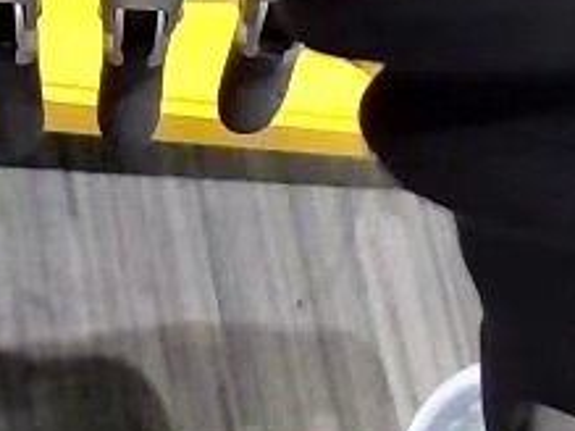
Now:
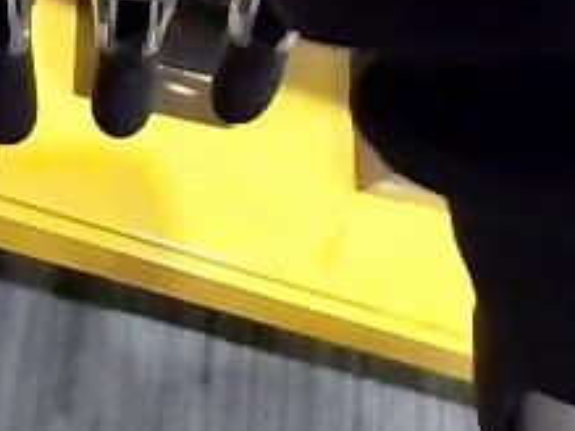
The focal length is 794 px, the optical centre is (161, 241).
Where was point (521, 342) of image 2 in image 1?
on the gripper
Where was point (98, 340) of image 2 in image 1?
out of view
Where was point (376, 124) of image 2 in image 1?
on the gripper
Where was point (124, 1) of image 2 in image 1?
on the gripper
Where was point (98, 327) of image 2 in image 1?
out of view
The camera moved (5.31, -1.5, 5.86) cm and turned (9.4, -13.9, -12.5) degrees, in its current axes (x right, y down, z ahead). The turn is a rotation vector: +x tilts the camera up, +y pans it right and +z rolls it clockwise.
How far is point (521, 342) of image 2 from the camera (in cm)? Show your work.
Match in image 1: it moves with the camera, so can't triangulate
Depth by eye ≈ 8.0 cm
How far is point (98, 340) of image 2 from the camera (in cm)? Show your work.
Match in image 1: out of view, so can't triangulate
Depth by eye ≈ 61.5 cm
